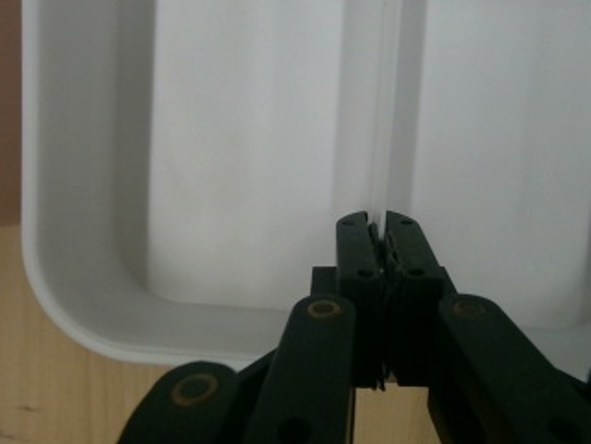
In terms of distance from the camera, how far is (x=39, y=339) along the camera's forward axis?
0.255 metres

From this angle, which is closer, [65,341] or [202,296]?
[202,296]

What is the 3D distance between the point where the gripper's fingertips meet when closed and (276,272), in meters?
0.090

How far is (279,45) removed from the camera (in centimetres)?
19.0

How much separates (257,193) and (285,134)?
0.031 meters

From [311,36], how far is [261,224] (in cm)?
9.2

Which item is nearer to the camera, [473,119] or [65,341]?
[473,119]

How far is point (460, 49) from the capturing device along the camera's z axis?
178mm

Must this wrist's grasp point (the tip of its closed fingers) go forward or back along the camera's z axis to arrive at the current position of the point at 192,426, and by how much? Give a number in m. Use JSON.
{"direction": "back", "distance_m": 0.060}

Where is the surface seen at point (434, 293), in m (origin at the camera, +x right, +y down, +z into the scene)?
(0.028, 0.014, 0.077)

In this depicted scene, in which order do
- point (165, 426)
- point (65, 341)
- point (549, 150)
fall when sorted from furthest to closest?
point (65, 341) → point (549, 150) → point (165, 426)

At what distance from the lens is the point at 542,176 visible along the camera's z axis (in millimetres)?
177

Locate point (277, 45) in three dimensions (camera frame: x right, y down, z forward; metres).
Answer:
(-0.008, -0.083, 0.190)

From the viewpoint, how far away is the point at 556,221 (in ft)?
0.581

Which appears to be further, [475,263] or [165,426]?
[475,263]

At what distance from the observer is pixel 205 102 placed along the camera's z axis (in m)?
0.197

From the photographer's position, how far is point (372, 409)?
0.722 feet

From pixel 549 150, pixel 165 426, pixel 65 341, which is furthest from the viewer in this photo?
pixel 65 341

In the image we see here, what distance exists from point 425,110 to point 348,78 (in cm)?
3.9

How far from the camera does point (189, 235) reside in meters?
0.201

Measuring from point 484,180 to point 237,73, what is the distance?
0.419ft

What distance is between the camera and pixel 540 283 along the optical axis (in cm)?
18.0

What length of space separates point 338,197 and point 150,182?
0.092m

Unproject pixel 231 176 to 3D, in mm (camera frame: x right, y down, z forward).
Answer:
(-30, -22, 197)

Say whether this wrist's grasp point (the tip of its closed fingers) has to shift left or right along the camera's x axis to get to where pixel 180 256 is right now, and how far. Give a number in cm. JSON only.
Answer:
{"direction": "left", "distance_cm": 7.6}

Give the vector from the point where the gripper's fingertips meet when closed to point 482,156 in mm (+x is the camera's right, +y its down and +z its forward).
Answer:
(67, -38, 68)

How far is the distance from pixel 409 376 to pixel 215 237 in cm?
13.7
